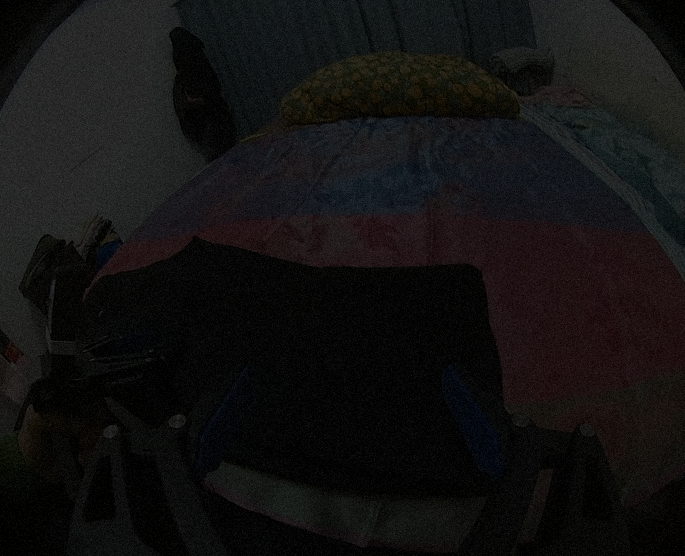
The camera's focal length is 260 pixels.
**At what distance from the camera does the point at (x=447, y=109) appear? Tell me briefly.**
The depth is 27.1 inches.

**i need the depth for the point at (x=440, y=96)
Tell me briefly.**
Roughly 25.8 inches from the viewpoint.

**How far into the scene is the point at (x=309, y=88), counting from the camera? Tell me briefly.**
Its depth is about 31.8 inches.

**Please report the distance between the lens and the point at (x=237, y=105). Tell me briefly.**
It's roughly 79.4 inches from the lens.

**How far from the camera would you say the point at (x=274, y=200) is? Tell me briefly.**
That's 17.6 inches.

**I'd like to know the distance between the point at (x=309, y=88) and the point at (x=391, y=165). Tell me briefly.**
It comes to 27.7 inches.

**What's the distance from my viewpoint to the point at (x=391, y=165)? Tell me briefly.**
That's 18.1 inches.

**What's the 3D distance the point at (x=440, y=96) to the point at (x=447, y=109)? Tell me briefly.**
Roughly 2.1 inches.

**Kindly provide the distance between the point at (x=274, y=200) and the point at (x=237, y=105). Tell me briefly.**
roughly 99.1 inches

